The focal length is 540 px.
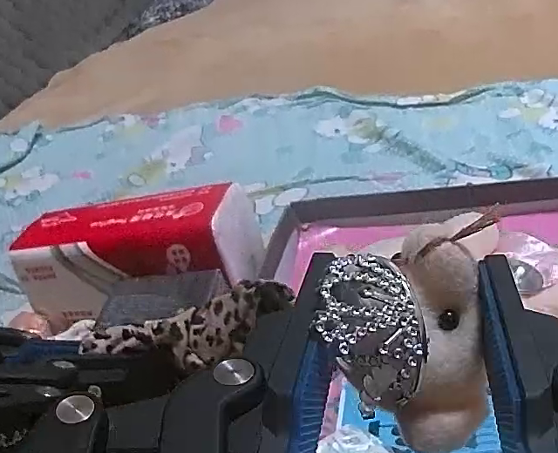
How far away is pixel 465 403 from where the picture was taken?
0.113 meters

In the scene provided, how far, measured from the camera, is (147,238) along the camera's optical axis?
0.338 metres

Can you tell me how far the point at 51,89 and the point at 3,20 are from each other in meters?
0.217

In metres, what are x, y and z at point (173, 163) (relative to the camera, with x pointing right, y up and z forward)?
(-0.127, 0.071, 0.635)

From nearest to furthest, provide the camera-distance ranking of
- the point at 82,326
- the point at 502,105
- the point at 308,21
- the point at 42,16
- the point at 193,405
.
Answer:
the point at 193,405, the point at 82,326, the point at 502,105, the point at 308,21, the point at 42,16

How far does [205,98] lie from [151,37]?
60.9cm

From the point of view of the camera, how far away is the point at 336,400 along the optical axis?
0.964 ft

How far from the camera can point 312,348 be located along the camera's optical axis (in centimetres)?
9.4

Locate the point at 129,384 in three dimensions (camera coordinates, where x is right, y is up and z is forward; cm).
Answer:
(-5.4, -5.6, 17.9)

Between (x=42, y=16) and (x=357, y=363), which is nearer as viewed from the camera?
(x=357, y=363)

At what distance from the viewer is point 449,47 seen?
2.459ft

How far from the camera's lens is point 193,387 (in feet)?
0.274

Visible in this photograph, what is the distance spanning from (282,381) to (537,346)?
0.042 metres

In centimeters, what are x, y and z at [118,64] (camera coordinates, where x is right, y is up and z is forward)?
(-36.7, 33.6, 111.6)

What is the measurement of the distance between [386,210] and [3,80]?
99.0 centimetres

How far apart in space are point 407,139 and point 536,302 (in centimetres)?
41.8

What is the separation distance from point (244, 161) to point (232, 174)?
2.7 centimetres

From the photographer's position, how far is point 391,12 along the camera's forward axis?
0.986m

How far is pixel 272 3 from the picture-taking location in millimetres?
1323

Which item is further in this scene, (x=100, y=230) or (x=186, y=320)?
(x=100, y=230)

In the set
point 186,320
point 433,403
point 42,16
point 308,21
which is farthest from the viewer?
point 42,16

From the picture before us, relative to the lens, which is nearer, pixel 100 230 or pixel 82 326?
pixel 82 326

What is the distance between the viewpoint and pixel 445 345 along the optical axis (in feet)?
0.349
